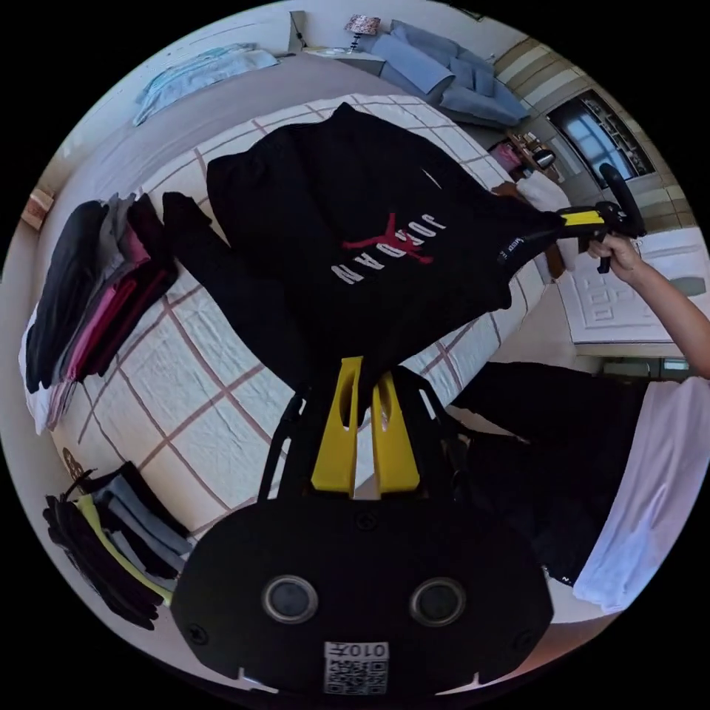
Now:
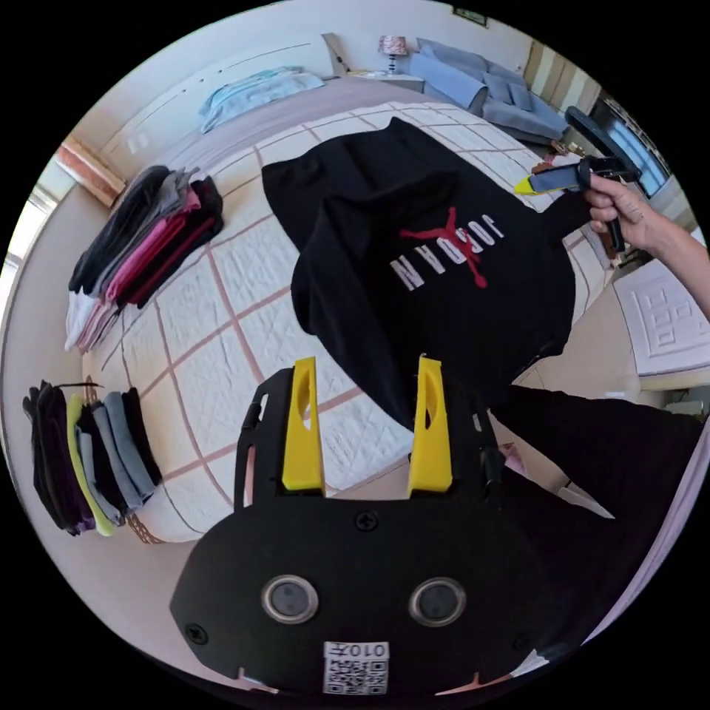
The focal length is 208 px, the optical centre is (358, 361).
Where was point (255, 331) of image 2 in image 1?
[252, 401]
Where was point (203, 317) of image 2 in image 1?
[187, 388]
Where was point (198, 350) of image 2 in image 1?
[194, 422]
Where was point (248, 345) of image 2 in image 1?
[248, 413]
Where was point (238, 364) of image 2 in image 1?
[243, 431]
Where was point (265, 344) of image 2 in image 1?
[265, 411]
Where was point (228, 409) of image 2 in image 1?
[245, 469]
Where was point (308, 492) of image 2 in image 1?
on the gripper
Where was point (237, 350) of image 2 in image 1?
[238, 420]
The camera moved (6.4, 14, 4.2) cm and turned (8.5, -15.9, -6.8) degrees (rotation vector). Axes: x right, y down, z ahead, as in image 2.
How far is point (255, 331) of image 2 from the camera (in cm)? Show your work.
Match in image 1: (252, 401)
Lens distortion: too large to triangulate
Depth: about 28.8 cm
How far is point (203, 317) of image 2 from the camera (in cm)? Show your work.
Match in image 1: (187, 388)
Lens distortion: too large to triangulate
Depth: about 30.0 cm
